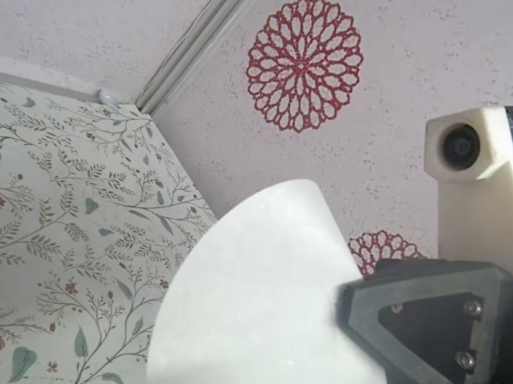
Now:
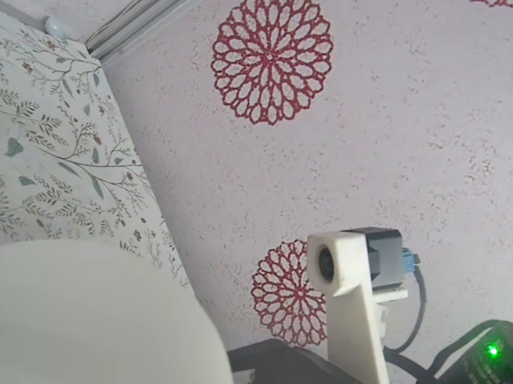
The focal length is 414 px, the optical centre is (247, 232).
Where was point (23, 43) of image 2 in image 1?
[84, 117]
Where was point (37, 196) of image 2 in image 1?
[116, 243]
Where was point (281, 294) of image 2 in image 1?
hidden
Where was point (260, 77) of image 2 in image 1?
[296, 87]
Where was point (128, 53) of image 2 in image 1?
[172, 101]
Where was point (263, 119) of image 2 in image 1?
[307, 125]
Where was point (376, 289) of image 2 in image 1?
moved
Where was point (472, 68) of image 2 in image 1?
[511, 14]
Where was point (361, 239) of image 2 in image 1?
moved
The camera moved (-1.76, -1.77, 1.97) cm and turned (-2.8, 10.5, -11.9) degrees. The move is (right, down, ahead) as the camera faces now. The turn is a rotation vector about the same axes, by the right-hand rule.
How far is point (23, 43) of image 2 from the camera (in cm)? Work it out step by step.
Match in image 1: (84, 117)
Lens distortion: small, but non-square pixels can throw off triangulation
Depth ≈ 54.3 cm
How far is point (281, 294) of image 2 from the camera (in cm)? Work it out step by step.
Match in image 1: hidden, so can't triangulate
Depth ≈ 72.2 cm
